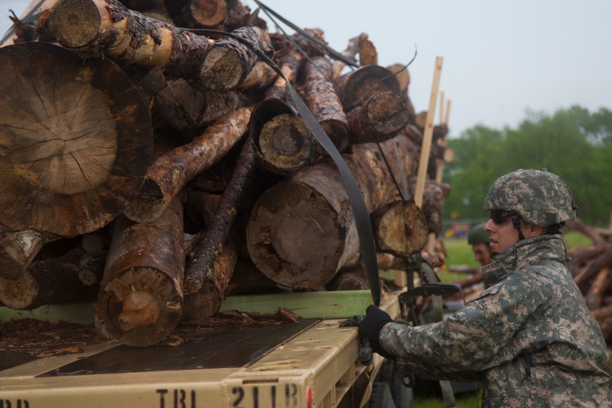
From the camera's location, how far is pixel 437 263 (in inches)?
313

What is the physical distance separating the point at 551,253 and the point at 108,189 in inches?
76.1

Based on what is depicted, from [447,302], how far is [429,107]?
133 inches

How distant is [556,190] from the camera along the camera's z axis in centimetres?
303

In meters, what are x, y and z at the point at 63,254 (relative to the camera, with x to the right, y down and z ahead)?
(-1.25, 0.26, 3.48)

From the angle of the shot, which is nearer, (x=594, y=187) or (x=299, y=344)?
(x=299, y=344)

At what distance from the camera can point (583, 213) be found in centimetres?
4794

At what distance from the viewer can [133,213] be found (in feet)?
9.55

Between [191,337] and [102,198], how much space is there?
71cm

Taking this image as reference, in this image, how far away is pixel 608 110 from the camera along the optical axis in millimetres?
69691

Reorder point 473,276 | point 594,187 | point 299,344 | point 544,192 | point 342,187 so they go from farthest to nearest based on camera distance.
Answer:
point 594,187
point 473,276
point 342,187
point 544,192
point 299,344

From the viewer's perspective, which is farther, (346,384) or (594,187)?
(594,187)

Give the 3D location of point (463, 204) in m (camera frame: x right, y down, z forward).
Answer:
(18.56, 0.00, 78.26)

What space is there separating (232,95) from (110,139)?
1.45m

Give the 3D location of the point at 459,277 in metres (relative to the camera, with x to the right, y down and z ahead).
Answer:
(4.94, 2.37, 21.47)

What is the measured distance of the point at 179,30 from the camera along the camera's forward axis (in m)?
3.02

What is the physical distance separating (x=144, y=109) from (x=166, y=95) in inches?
36.0

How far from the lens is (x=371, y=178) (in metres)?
4.42

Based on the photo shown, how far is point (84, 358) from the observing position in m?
2.49

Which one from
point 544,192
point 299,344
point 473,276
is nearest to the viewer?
point 299,344

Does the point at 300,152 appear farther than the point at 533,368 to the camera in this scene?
Yes

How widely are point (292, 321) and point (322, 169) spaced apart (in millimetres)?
873

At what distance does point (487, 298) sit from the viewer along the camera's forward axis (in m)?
2.74
